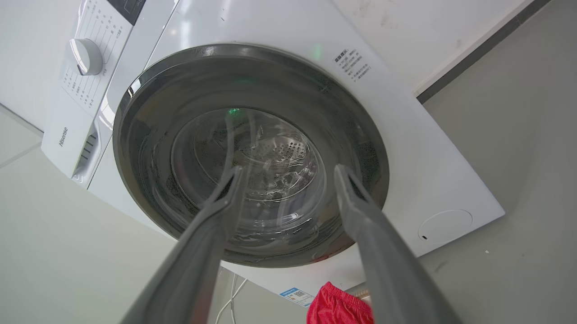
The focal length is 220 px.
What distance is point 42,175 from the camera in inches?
41.80

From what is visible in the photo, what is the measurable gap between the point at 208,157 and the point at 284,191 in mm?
185

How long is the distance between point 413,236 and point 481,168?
0.936 ft

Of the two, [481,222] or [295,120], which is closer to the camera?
[295,120]

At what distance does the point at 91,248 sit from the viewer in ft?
3.648

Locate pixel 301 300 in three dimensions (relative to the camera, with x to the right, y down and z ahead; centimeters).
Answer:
(4.7, 45.8, 71.6)

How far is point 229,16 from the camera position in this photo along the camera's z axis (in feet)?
0.996

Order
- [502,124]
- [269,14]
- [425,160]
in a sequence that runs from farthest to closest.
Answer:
[502,124] → [425,160] → [269,14]

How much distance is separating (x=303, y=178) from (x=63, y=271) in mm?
1365

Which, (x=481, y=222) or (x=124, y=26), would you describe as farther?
(x=481, y=222)

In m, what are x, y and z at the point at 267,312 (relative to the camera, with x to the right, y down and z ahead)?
(-0.080, 0.653, 0.933)

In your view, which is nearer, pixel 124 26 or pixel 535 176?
pixel 124 26

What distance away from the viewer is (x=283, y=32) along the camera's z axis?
0.305m

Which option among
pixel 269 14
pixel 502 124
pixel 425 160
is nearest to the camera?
pixel 269 14

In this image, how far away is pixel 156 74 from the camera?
1.014ft

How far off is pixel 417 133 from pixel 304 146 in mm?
202

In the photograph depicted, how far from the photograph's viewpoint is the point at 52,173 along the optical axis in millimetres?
1080

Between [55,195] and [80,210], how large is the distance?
13.6 cm

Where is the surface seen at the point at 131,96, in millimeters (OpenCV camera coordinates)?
(-237, -97, 334)

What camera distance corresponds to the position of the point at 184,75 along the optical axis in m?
0.307

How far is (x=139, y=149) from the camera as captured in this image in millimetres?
397

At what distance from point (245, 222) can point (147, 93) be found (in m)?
0.343

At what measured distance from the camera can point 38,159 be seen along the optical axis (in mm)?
1064
